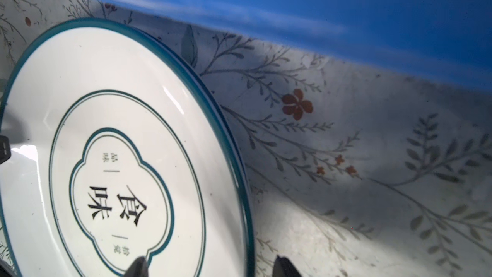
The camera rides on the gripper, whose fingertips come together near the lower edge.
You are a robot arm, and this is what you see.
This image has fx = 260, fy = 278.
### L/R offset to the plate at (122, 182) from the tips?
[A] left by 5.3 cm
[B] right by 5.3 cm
[A] left by 5.3 cm

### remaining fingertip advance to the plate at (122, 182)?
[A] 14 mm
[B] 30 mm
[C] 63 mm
[C] 63 mm

